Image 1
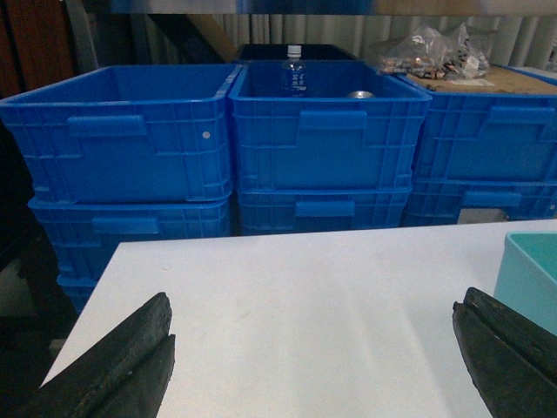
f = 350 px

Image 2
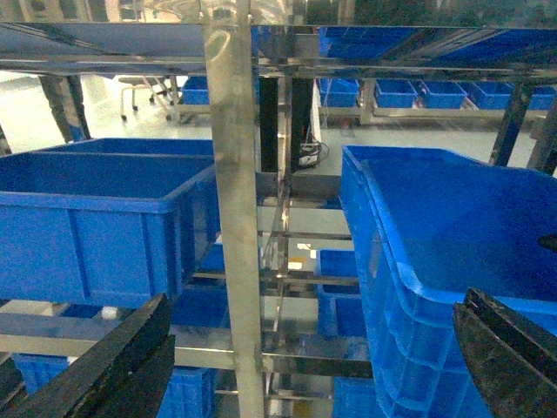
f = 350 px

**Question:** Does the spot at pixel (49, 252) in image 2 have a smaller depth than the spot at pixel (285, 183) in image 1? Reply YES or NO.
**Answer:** YES

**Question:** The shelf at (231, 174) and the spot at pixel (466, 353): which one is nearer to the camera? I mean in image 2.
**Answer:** the spot at pixel (466, 353)

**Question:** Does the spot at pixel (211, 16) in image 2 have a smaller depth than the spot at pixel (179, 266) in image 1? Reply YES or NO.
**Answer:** YES

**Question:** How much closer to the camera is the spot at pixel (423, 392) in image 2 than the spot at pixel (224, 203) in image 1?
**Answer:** 24 centimetres

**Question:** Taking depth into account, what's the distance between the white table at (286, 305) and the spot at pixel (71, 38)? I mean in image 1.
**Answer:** about 85 centimetres

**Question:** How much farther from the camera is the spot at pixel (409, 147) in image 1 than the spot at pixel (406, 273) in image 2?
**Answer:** 28 centimetres

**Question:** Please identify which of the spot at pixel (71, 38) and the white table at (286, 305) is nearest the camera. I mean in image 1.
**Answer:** the white table at (286, 305)

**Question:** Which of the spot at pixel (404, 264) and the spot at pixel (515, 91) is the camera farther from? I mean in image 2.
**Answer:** the spot at pixel (515, 91)

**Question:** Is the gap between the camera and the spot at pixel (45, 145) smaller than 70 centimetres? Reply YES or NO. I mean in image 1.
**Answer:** YES

